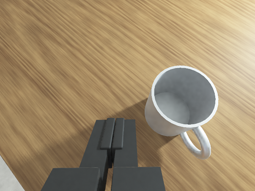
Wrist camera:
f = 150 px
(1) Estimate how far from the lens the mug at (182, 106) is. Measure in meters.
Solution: 0.247 m
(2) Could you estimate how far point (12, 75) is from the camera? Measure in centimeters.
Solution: 27.5 cm
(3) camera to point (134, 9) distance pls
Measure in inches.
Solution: 13.1 in
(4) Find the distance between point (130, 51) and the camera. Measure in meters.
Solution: 0.291 m
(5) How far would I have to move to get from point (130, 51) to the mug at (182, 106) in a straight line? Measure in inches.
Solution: 5.5 in
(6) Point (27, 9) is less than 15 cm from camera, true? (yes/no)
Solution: No
